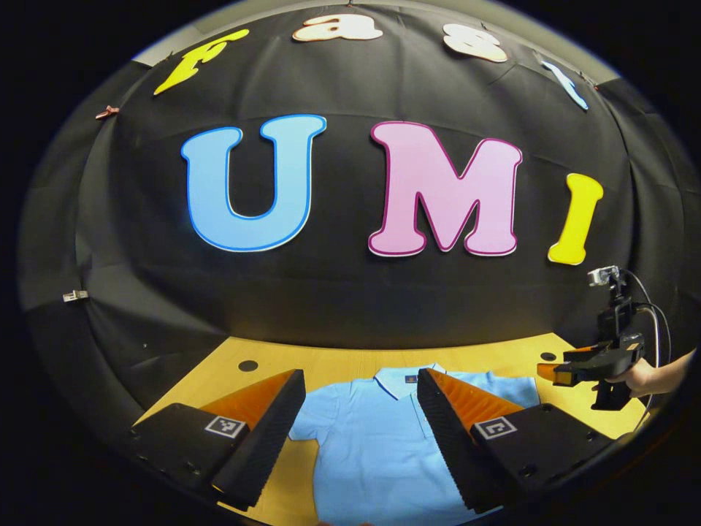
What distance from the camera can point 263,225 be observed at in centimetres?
44.0

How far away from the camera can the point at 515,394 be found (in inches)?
12.97

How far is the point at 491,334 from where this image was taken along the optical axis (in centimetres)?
53.6

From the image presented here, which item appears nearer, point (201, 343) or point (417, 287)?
point (417, 287)

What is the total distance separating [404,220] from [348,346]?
0.382 meters

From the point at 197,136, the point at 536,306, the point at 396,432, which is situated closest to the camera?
the point at 396,432

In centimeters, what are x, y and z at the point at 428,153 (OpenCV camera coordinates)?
(14.9, -24.4, 39.3)

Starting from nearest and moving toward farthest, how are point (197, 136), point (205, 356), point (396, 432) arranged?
1. point (396, 432)
2. point (197, 136)
3. point (205, 356)

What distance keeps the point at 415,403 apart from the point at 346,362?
21.8 centimetres

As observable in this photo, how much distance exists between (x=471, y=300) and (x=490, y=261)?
11.7 cm

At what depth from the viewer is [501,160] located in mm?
384

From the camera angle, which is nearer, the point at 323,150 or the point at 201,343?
the point at 323,150

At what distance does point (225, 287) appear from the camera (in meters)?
0.505

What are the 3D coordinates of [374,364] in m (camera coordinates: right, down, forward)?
(0.056, 0.284, 0.522)

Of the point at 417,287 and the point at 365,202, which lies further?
the point at 417,287

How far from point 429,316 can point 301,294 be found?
303mm

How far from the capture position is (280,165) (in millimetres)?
405

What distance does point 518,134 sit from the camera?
1.191 feet

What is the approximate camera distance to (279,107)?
0.370m

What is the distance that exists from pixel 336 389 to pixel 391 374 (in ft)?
0.433

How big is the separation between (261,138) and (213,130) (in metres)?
0.136

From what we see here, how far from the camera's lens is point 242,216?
433mm

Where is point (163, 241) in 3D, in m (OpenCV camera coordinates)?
(-0.474, -0.065, 0.450)
